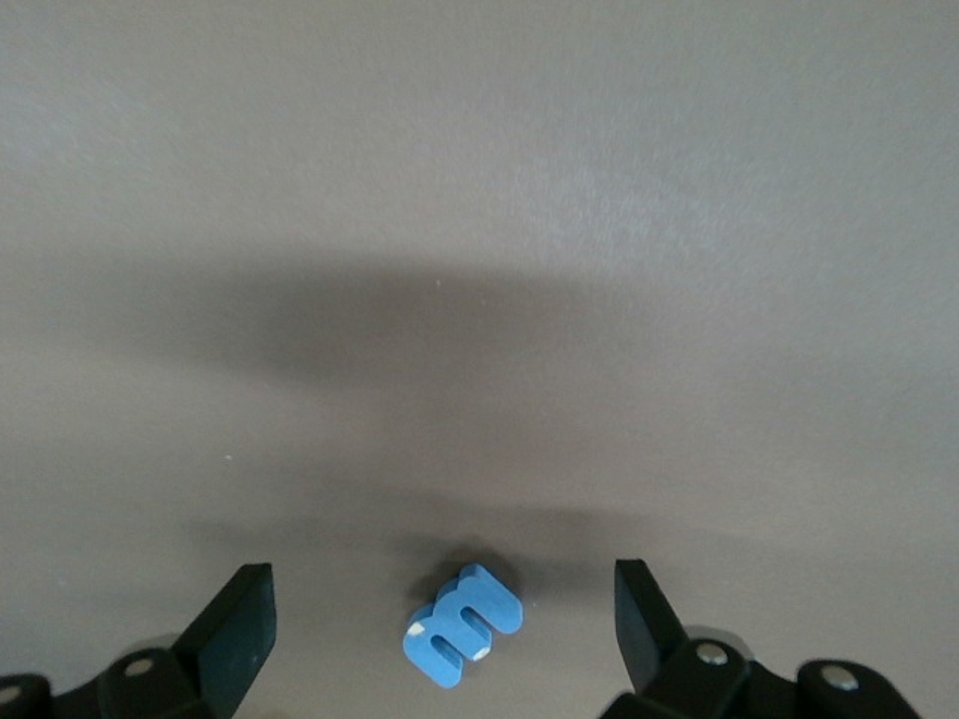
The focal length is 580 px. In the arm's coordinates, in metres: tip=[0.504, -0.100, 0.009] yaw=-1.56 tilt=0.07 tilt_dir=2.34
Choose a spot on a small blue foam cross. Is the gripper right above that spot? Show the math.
Small blue foam cross: pixel (447, 629)
Spot straight below the gripper: (450, 545)
Error right in the image ≈ 0.000 m
Error up in the image ≈ -0.025 m
Image right, in the arm's axes = (cos(yaw), sin(yaw)) = (cos(-1.56), sin(-1.56)) = (0.011, -1.000)
Image up, in the arm's axes = (-sin(yaw), cos(yaw)) = (1.000, 0.011)
Move = error right · image right + error up · image up = 0.000 · (0.011, -1.000) + (-0.025) · (1.000, 0.011) = (-0.025, 0.000) m
Goal = tip + move = (0.504, -0.100) + (-0.025, 0.000) = (0.479, -0.100) m
Length of the move = √((-0.025)² + 0.000²) = 0.025 m
Lined up (within 0.02 m)? 0.025 ≥ 0.02, so no
